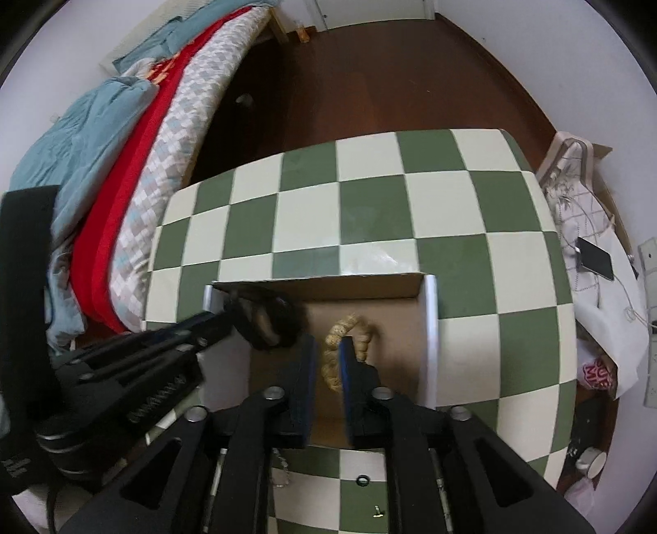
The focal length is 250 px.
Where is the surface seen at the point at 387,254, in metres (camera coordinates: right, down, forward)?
(0.059, -0.024, 0.243)

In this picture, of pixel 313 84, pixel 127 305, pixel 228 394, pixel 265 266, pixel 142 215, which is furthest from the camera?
pixel 313 84

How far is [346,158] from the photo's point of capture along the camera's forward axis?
0.286 metres

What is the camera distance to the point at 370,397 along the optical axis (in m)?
0.078

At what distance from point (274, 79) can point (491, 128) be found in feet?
4.043

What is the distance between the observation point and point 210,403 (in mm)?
186

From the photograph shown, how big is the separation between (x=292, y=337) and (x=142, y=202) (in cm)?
42.5

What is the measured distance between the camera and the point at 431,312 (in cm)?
15.2

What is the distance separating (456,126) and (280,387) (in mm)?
1057

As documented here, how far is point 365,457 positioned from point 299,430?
186 millimetres

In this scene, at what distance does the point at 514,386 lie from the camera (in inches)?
6.89

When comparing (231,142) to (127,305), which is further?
(231,142)

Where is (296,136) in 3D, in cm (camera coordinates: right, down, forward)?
(-12.7, -59.5, 93.8)

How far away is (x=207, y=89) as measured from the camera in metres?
0.524

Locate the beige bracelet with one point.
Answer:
[348,325]

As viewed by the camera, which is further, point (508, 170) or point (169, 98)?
point (169, 98)

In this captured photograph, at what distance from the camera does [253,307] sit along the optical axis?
26.1 cm

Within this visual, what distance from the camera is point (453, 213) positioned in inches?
9.19
